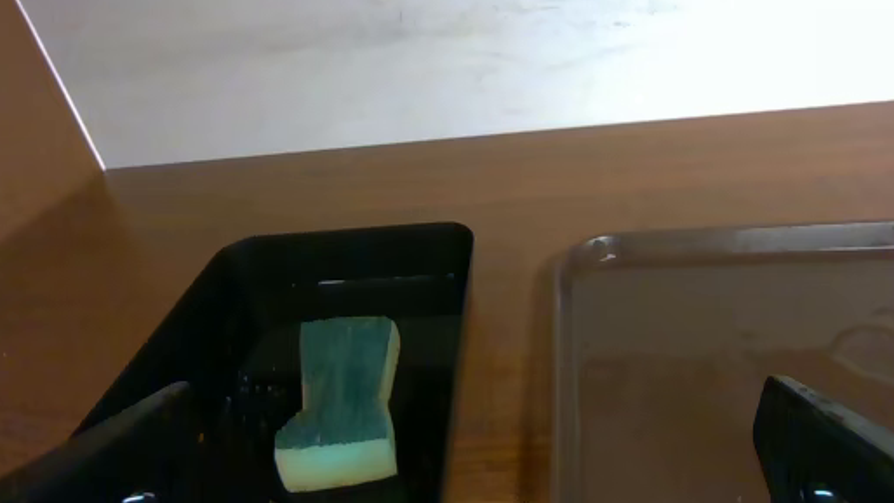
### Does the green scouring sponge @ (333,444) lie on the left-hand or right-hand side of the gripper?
left

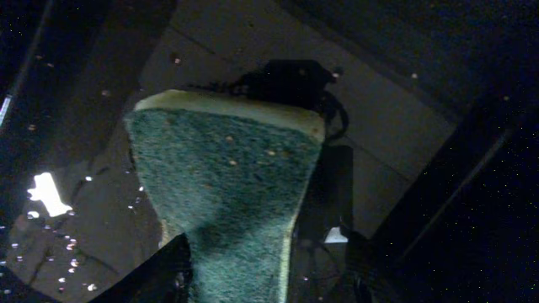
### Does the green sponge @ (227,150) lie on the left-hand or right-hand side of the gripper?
left

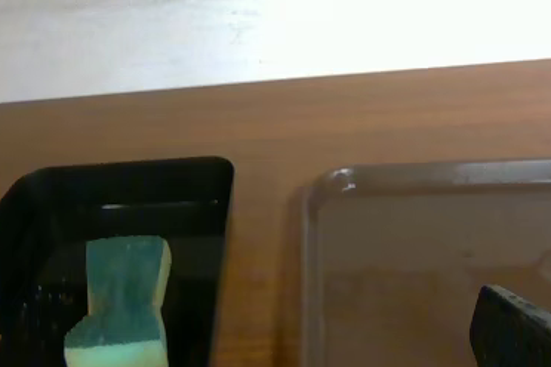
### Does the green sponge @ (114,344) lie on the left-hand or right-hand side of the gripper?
left

